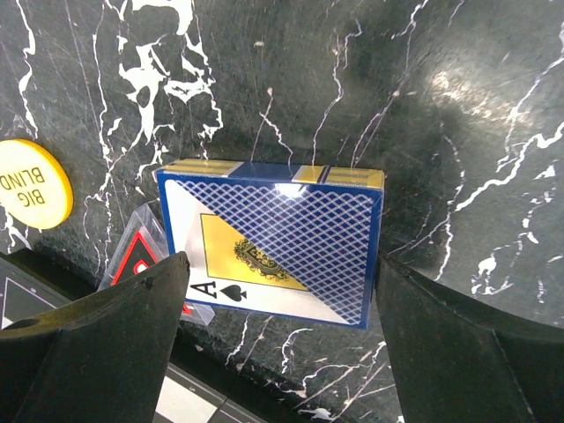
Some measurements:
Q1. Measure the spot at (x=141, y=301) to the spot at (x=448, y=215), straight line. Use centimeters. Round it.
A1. 12 centimeters

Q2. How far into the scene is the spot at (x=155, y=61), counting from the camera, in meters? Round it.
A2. 0.14 meters

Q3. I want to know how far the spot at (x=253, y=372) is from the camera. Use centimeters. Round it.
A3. 21 centimeters

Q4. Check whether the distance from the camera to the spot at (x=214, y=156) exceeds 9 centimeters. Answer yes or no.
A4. yes

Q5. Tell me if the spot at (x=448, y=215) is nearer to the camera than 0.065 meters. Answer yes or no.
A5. no

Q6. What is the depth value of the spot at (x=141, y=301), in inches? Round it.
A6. 4 inches

